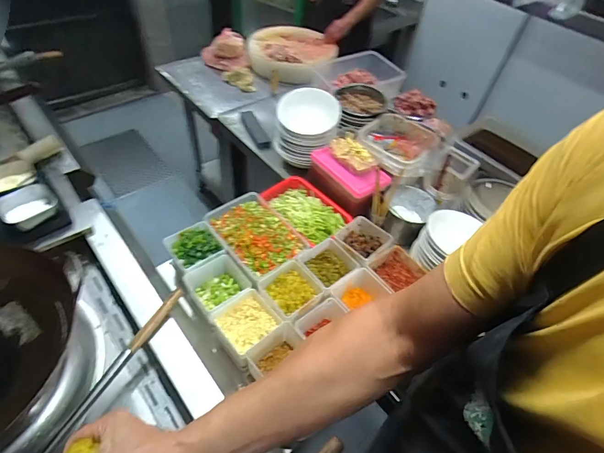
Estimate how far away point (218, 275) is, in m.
0.803
